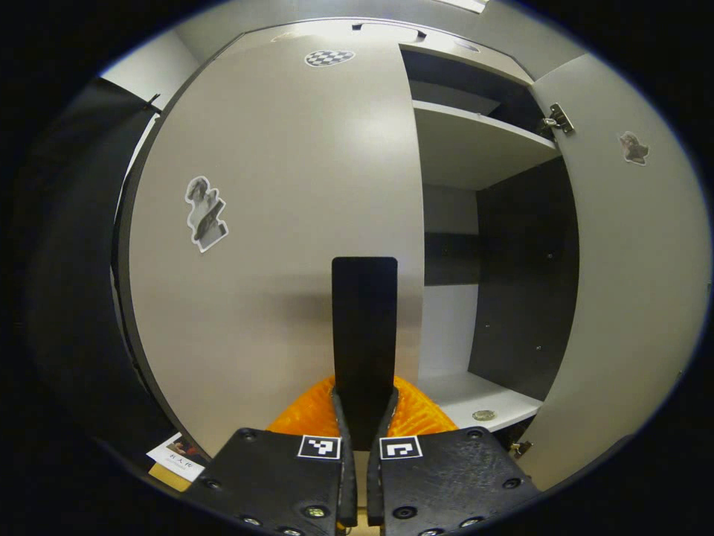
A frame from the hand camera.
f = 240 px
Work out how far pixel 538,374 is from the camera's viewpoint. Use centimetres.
25.0 centimeters
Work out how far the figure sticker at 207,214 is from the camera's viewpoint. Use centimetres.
13.8 centimeters
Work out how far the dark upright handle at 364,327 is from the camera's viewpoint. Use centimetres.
10.7 centimeters
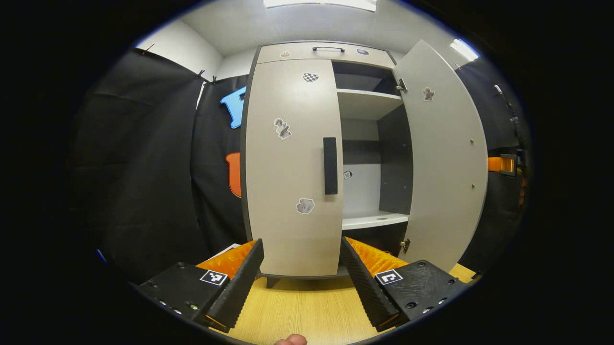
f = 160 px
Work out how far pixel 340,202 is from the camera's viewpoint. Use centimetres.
36.3 centimeters
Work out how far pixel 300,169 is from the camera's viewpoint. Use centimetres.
36.1 centimeters
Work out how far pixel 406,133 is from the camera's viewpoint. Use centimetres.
40.6 centimeters
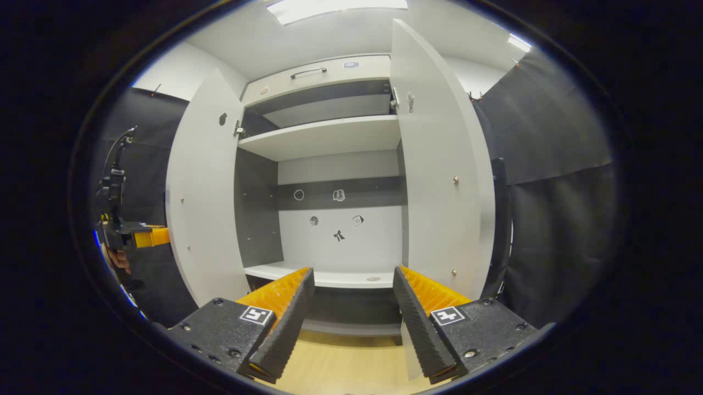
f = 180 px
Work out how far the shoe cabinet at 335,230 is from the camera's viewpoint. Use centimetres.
68.4 centimeters
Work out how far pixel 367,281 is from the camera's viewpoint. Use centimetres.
41.0 centimeters
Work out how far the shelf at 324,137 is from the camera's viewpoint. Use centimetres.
47.2 centimeters
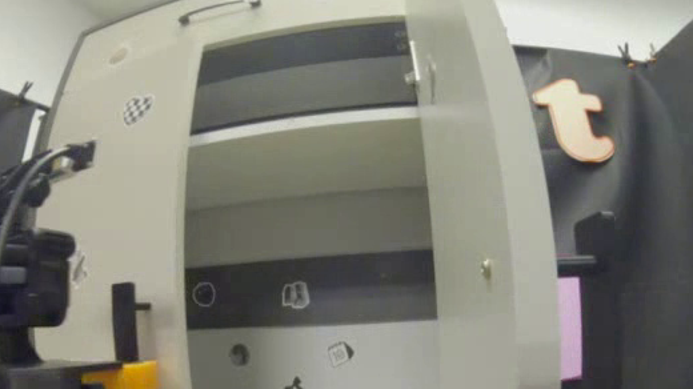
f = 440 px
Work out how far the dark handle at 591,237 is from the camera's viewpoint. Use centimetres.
15.1 centimeters
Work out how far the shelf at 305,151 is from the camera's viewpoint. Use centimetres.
51.9 centimeters
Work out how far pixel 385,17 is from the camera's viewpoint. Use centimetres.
49.3 centimeters
